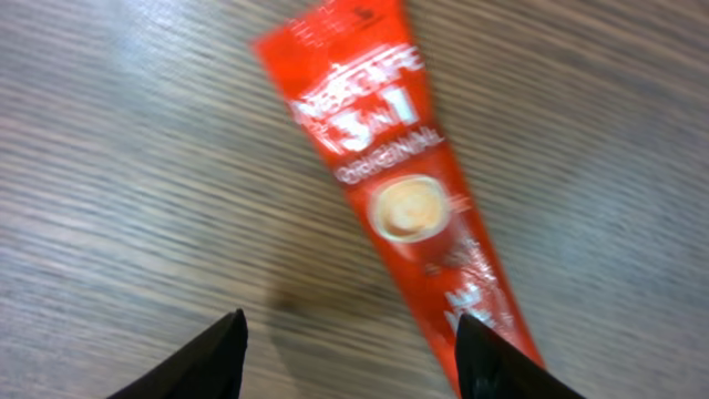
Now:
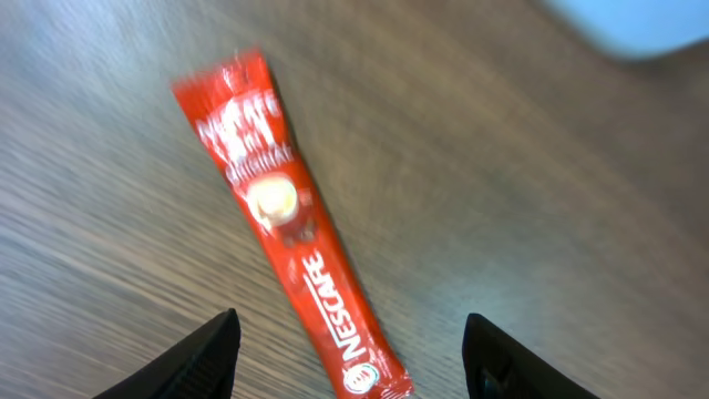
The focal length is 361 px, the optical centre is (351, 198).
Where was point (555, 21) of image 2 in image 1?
out of view
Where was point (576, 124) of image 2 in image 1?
out of view
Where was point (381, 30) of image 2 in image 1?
out of view
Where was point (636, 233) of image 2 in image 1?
out of view
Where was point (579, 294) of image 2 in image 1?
out of view
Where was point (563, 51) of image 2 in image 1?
out of view
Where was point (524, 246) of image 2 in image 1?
out of view
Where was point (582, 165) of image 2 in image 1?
out of view
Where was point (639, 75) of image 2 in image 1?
out of view
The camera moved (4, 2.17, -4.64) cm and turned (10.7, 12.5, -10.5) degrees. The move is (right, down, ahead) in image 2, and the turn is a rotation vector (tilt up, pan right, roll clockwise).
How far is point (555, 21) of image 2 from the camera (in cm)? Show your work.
Match in image 1: out of view, so can't triangulate
Depth ≈ 16.2 cm
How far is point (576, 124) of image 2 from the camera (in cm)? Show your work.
Match in image 1: out of view, so can't triangulate
Depth ≈ 17.0 cm
